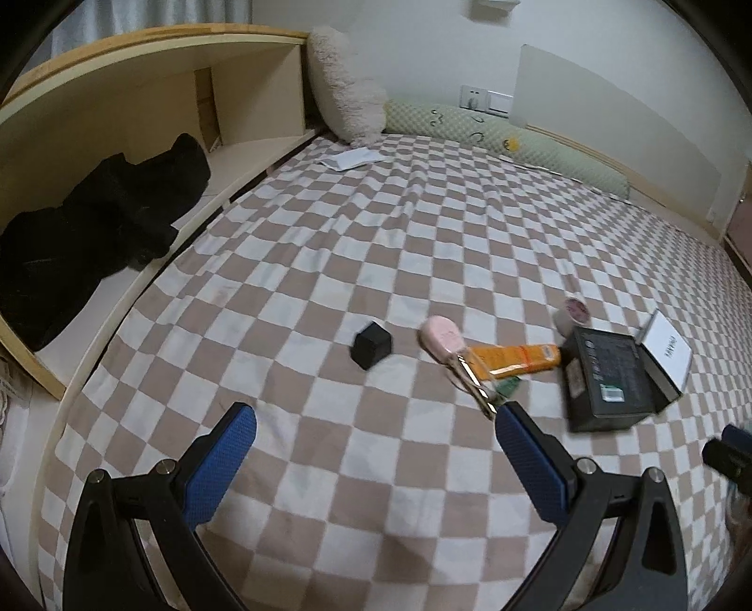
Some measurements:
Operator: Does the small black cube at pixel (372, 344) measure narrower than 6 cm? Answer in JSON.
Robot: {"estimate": true}
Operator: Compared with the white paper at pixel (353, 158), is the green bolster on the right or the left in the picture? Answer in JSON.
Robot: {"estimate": "right"}
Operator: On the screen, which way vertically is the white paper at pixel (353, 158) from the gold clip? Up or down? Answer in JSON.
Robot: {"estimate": "up"}
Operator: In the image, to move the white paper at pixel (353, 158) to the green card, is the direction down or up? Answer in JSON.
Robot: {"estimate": "down"}
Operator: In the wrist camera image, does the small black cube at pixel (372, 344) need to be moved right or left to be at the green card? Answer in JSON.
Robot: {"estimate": "right"}
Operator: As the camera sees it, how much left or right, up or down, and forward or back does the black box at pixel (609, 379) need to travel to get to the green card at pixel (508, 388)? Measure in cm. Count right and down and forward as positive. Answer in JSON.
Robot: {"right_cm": -10.4, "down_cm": 0.6, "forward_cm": 3.4}
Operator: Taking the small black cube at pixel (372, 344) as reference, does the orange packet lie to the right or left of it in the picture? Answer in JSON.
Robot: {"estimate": "right"}
